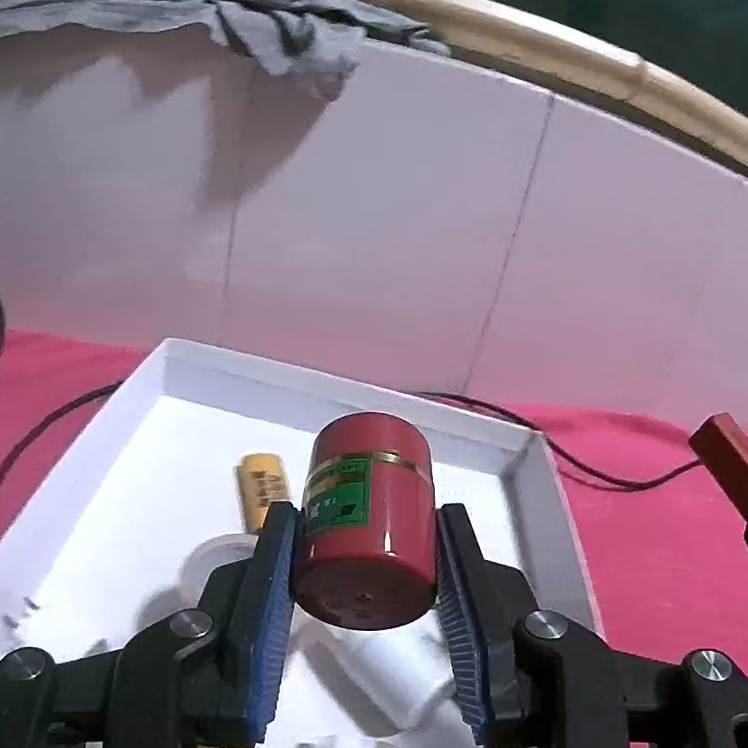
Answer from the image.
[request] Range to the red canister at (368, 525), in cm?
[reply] 9.9 cm.
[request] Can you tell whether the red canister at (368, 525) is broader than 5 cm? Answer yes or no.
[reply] no
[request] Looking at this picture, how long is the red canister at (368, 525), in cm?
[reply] Approximately 4.7 cm.
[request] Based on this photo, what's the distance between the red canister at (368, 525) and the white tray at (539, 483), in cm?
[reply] The distance is about 25.0 cm.
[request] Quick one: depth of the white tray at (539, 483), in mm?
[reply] Somewhere near 323 mm.
